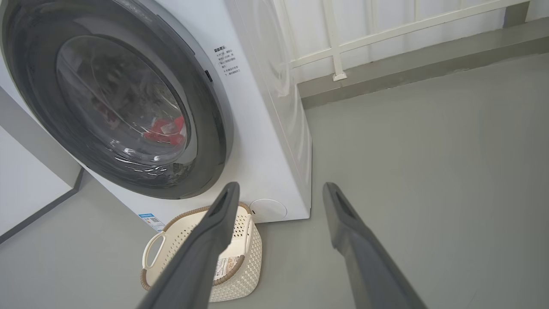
Point (444, 219) or point (260, 219), which one's closer?
Point (444, 219) is closest.
distance camera point (333, 141)
It's 80.1 cm away.
Checking: how far is point (444, 172) from my camera right now?
Roughly 53.8 cm.
I'd like the distance from the camera to point (274, 75).
Maybe 45.3 cm.
Assess if point (264, 192) is at a larger distance from the camera than point (440, 28). Return a boolean.
False
Length of the straight line joining point (274, 75) and point (260, 219)?
Roughly 39.0 cm in a straight line.
In three-dimensional space, how far apart are point (444, 219) and point (333, 141)?
Estimated: 42.5 cm.
